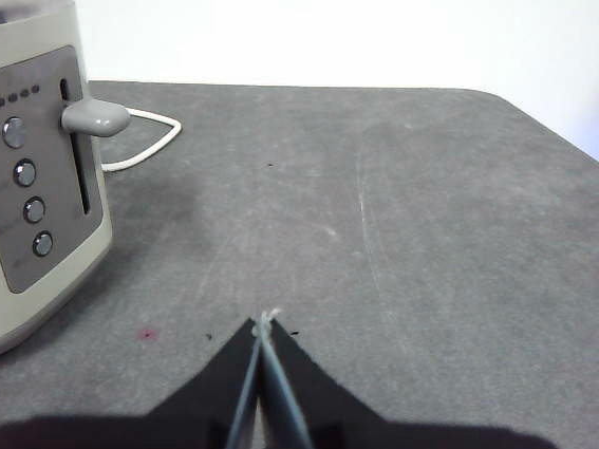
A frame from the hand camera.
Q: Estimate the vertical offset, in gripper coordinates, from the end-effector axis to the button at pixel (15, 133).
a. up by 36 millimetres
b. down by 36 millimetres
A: a. up by 36 millimetres
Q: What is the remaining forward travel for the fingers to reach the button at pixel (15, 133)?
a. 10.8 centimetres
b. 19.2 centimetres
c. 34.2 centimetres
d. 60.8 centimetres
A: a. 10.8 centimetres
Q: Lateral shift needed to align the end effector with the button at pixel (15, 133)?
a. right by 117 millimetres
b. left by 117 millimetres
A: b. left by 117 millimetres
